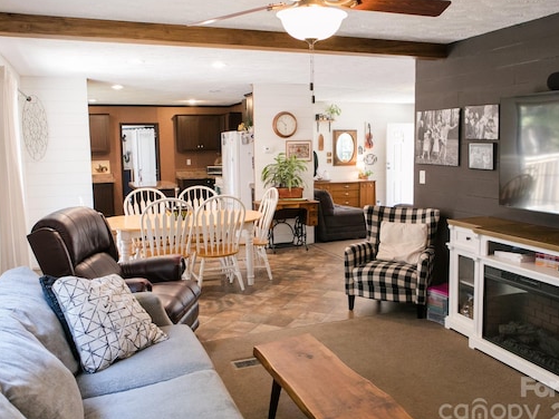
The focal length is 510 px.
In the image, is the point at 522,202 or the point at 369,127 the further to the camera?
the point at 369,127

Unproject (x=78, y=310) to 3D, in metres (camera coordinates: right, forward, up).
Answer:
(-0.95, 2.42, -0.48)

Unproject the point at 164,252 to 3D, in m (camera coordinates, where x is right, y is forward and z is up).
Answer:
(-1.11, 4.94, -0.41)

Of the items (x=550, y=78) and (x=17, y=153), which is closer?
(x=550, y=78)

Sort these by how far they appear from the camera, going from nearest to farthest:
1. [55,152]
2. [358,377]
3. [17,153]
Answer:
[358,377], [17,153], [55,152]

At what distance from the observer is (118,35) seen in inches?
136

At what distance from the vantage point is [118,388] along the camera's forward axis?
88.0 inches

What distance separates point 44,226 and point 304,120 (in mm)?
4913

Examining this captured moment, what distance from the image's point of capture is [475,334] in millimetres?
3704

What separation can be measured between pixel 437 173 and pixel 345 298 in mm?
1475

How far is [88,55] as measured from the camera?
15.6ft

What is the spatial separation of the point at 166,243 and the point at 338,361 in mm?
2855

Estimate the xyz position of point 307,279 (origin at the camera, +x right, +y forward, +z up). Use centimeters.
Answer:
(31, 571, -77)

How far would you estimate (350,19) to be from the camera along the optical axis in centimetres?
349

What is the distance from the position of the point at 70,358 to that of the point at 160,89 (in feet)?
19.1

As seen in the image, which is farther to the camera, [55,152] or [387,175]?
[387,175]

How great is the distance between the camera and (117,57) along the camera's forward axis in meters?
4.87

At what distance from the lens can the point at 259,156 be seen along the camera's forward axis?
288 inches

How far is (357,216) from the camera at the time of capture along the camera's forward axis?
789cm

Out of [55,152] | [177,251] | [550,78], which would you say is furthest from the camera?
[55,152]

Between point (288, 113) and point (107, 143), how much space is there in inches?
154

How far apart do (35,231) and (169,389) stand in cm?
149

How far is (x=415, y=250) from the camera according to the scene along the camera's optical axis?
446 centimetres
